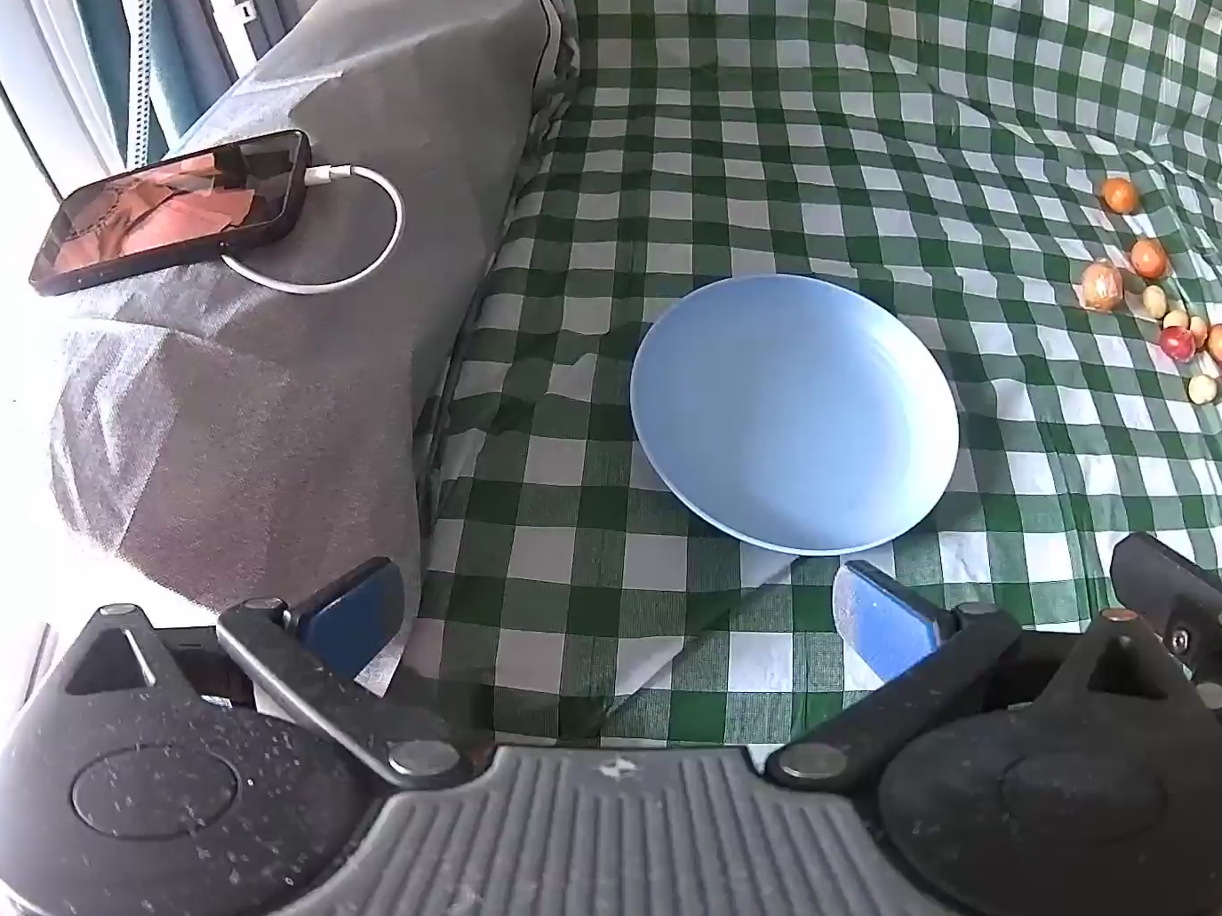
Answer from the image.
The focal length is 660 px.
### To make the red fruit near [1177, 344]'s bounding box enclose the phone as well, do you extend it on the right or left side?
Left.

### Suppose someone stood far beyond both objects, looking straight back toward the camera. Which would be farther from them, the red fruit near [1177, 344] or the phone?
The phone.

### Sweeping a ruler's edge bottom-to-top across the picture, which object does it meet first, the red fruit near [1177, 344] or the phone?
The red fruit.

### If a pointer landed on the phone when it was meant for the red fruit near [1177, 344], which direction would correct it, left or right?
Right.

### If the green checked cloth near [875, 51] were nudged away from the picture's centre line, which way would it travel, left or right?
Right.

